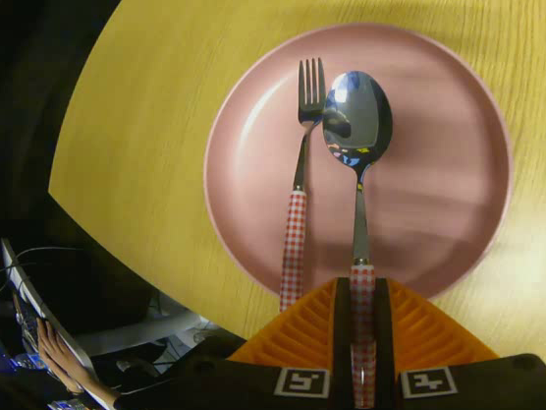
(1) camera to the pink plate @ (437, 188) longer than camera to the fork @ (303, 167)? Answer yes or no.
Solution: No
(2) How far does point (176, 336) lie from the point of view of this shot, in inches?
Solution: That's 58.8 in.
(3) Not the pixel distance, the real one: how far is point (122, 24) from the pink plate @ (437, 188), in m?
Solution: Straight line: 0.489 m.
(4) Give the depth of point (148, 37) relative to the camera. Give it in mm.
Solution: 330 mm from the camera.
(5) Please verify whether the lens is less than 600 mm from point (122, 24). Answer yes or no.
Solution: Yes
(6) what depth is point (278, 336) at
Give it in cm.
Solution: 10.5 cm from the camera.
